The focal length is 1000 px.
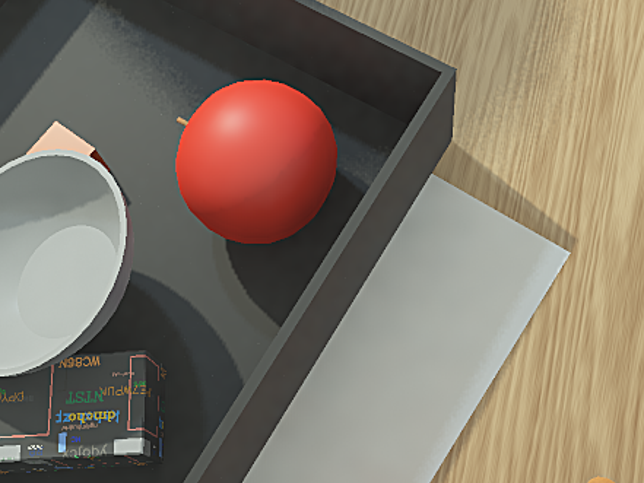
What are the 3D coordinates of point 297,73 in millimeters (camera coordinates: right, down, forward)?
(-13, -89, 529)

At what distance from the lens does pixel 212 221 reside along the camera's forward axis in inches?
17.87

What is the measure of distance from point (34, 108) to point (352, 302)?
0.658 feet

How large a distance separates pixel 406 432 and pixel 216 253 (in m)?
0.128

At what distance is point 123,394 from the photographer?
44.3 centimetres

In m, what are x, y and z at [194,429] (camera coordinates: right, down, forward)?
(-0.059, 0.087, 0.472)

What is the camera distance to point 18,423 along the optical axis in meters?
0.443

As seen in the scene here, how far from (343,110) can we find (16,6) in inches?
7.65

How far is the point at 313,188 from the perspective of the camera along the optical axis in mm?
451

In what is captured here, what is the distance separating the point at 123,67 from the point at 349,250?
0.189 m

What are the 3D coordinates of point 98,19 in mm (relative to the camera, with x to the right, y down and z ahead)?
(-122, -121, 551)

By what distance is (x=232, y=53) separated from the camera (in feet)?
1.759

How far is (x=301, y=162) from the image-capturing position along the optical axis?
1.445 ft

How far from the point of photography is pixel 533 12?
53.1 cm

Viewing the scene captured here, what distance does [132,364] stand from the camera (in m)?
0.447

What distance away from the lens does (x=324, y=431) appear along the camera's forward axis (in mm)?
469
